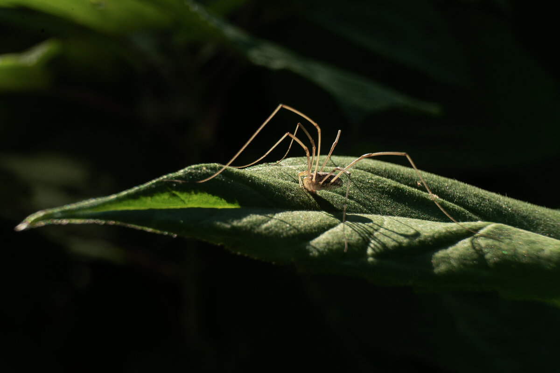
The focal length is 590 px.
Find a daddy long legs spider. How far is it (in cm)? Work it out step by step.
Location: (318, 175)
Edge pixels: (244, 143), (484, 235)
Size in the image = sqrt((484 - 244)^2 + (235 - 143)^2) = 257 px
Actual size: about 3.6 cm
Depth = focal length * actual size / size in the image = 590 * 3.6 / 257 = 8.3 cm
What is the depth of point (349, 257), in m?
0.06
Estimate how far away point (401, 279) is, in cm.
6.1
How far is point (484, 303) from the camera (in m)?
0.11
